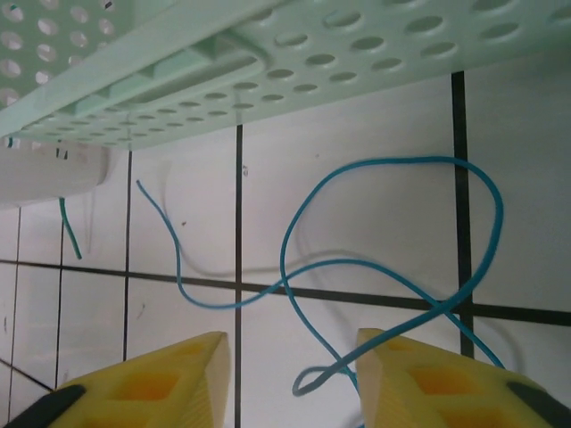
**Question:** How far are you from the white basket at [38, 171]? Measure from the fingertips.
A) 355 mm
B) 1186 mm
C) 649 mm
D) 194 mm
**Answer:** D

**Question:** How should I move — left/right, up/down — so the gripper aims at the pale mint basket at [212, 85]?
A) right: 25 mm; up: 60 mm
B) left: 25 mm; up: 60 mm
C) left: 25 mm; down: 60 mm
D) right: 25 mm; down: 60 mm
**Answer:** B

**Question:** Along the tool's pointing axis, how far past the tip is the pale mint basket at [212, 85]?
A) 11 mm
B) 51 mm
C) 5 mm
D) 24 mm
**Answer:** B

